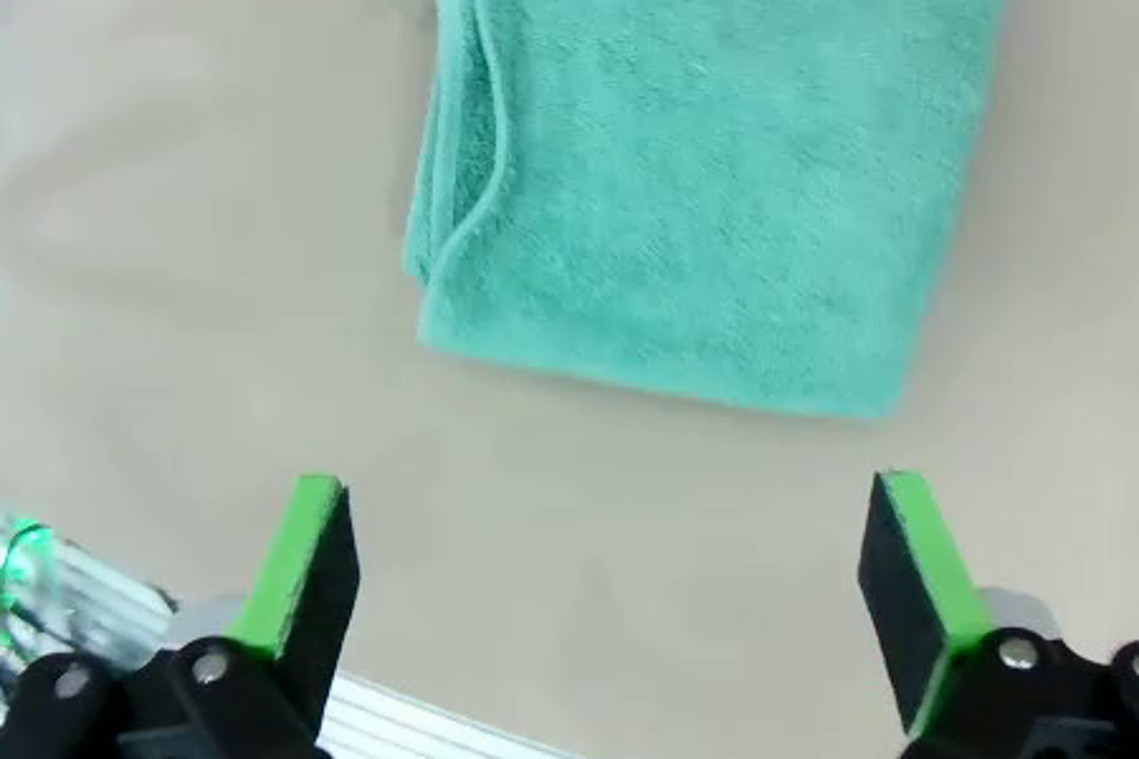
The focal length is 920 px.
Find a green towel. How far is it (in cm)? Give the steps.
Location: (715, 51)
Endpoints: (440, 65), (965, 159)
Apparent size = √((965 − 440)² + (159 − 65)²) = 533 px
Actual size ≈ 16.7 cm
Depth = focal length × actual size ÷ apparent size = 920 × 16.7 ÷ 533 = 28.8 cm
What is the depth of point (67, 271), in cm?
38.7
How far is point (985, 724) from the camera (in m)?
0.079
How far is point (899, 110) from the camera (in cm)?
26.1
